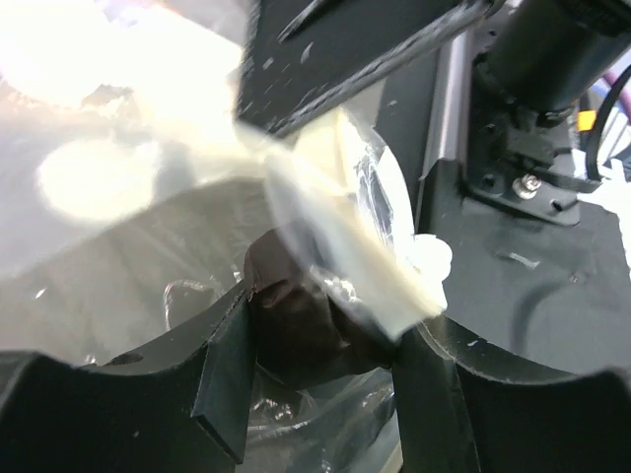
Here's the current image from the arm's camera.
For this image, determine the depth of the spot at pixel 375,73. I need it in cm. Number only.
9.6
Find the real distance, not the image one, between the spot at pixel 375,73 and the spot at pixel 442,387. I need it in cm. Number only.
7.4
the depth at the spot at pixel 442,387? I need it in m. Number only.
0.066
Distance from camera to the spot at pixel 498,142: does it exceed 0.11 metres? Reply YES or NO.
YES.
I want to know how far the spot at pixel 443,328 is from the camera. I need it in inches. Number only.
3.7
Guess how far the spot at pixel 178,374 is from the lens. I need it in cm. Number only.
6.2
